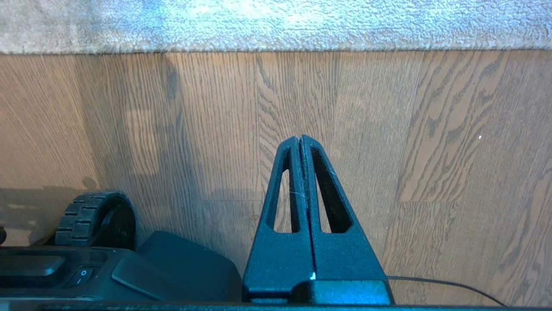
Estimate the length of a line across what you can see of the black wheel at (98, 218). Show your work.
Real size ≈ 12.5 cm
Edges: (62, 217), (135, 220)
Apparent size = √((135 − 62)² + (220 − 217)²) = 73 px
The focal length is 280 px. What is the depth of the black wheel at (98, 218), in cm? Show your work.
Depth = focal length × real size / apparent size = 280 × 12.5 / 73 = 47.9 cm
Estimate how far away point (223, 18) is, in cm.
39.0
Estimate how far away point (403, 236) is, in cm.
54.8
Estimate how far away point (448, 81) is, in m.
0.423
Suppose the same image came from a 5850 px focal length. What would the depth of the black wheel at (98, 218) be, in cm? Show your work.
Depth = focal length × real size / apparent size = 5850 × 12.5 / 73 = 1001.7 cm
